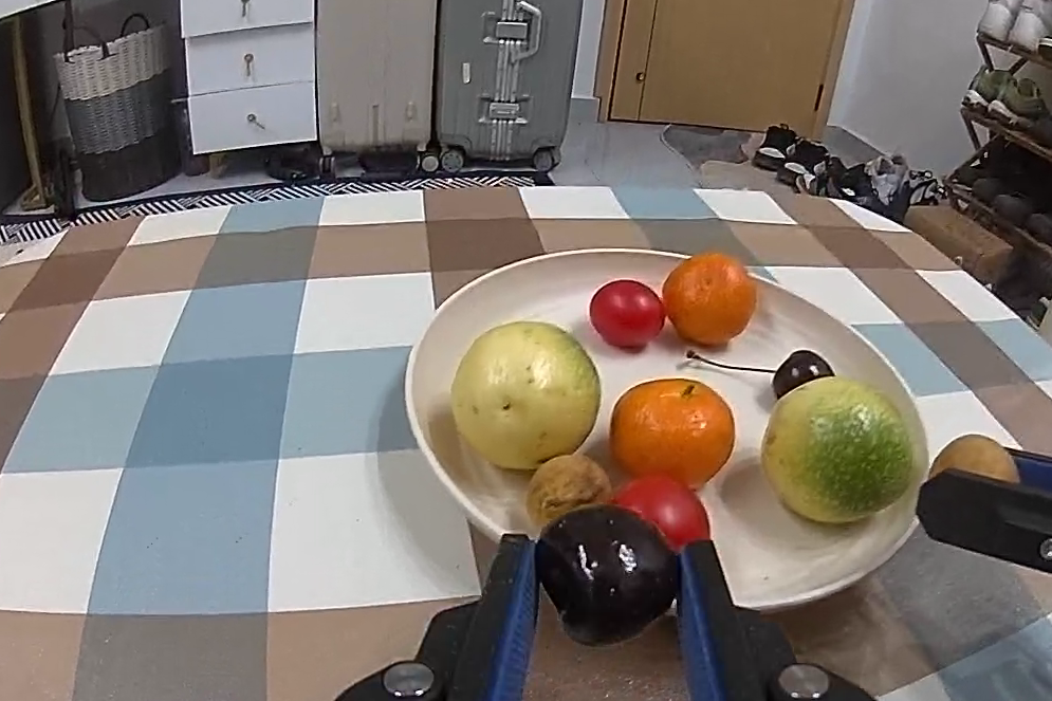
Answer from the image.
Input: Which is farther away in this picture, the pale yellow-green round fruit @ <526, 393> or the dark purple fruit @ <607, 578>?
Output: pale yellow-green round fruit
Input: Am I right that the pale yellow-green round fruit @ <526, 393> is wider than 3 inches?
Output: No
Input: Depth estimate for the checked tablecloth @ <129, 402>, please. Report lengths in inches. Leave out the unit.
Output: 10.1
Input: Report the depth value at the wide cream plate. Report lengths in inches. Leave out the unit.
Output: 12.9
